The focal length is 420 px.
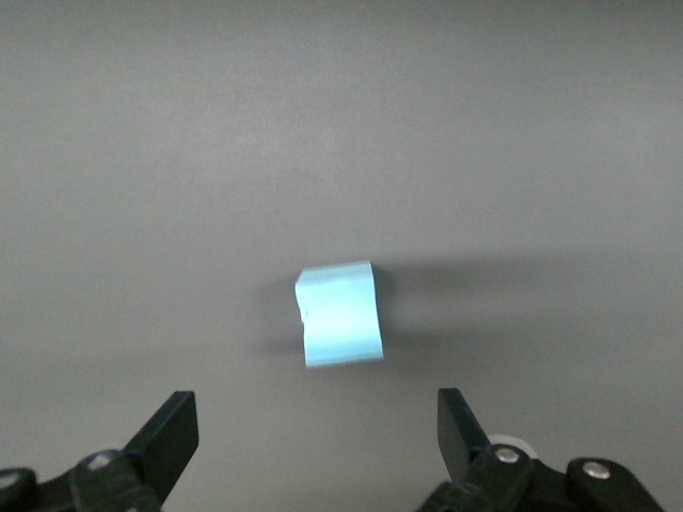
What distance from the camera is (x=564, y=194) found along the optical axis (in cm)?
33.6

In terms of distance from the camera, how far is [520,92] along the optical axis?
32.4cm

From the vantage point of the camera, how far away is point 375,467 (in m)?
0.375

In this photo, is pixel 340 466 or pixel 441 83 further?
pixel 340 466

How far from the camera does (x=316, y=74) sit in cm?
32.3

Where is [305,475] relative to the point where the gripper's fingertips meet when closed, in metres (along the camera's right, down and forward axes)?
(-0.025, 0.135, 0.213)

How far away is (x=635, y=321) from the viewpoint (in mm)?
352

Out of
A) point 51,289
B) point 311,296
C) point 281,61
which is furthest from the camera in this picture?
point 51,289

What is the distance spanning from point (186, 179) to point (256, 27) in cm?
13.1

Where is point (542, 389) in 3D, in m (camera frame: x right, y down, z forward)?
(0.174, 0.114, 0.362)

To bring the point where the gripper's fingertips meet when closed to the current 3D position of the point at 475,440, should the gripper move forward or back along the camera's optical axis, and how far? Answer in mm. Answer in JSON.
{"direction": "back", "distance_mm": 48}

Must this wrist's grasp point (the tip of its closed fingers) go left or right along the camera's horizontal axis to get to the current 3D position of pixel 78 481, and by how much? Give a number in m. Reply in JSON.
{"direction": "left", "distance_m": 0.055}

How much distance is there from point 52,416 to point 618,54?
0.565 meters

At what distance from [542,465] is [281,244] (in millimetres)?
266

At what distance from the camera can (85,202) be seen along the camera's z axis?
339 mm

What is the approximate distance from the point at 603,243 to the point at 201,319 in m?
0.345

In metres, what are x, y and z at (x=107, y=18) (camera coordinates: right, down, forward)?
(-0.184, -0.187, 0.317)

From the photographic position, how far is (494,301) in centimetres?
35.0

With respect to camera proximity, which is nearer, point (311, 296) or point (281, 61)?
point (311, 296)

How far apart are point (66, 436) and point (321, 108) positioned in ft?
1.209

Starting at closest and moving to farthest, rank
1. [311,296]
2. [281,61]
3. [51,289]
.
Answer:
[311,296]
[281,61]
[51,289]

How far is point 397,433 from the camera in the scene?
37.0 cm

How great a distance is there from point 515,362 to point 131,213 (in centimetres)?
35.0

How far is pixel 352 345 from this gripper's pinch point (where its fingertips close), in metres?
0.131

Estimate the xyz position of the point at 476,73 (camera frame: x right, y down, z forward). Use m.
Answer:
(0.103, -0.147, 0.322)

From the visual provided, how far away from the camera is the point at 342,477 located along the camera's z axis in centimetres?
37.7

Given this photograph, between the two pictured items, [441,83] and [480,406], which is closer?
[441,83]
